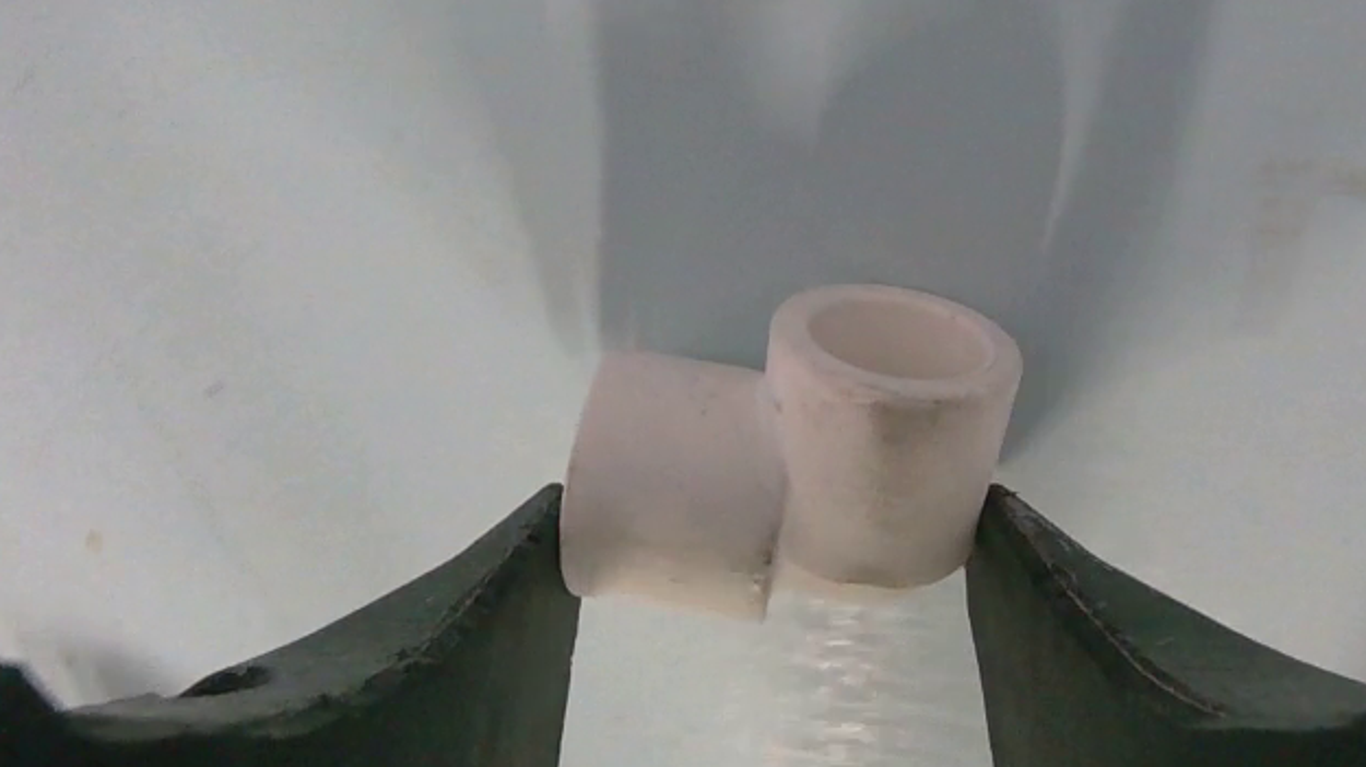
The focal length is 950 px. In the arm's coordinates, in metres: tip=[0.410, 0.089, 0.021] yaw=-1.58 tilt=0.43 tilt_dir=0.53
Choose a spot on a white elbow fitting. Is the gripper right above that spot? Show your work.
White elbow fitting: pixel (748, 475)
Spot straight below the gripper: (774, 503)
Error right in the picture ≈ 0.002 m
Error up in the picture ≈ 0.019 m
Picture right, in the arm's axes = (cos(yaw), sin(yaw)) = (cos(-1.58), sin(-1.58)) = (-0.009, -1.000)
Picture up, in the arm's axes = (-sin(yaw), cos(yaw)) = (1.000, -0.009)
Move = error right × picture right + error up × picture up = 0.002 × (-0.009, -1.000) + 0.019 × (1.000, -0.009) = (0.019, -0.002) m
Goal = tip + move = (0.410, 0.089) + (0.019, -0.002) = (0.429, 0.087) m
Distance to move = √(0.019² + (-0.002)²) = 0.019 m
Lined up (within 0.02 m)? 0.019 < 0.02, so yes
